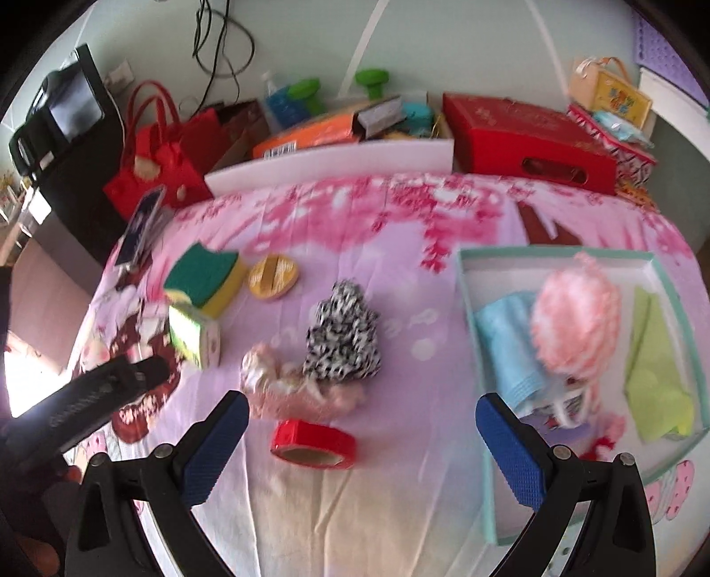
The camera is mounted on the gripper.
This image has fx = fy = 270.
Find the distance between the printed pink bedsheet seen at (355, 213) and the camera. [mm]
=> 305mm.
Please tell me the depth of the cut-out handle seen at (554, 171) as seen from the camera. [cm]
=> 34.1cm.
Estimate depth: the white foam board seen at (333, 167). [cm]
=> 35.9cm.
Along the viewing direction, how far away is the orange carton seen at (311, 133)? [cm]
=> 34.6cm.
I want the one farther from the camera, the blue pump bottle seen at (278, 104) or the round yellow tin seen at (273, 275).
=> The blue pump bottle.
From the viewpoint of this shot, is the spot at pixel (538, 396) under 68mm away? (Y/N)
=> N.
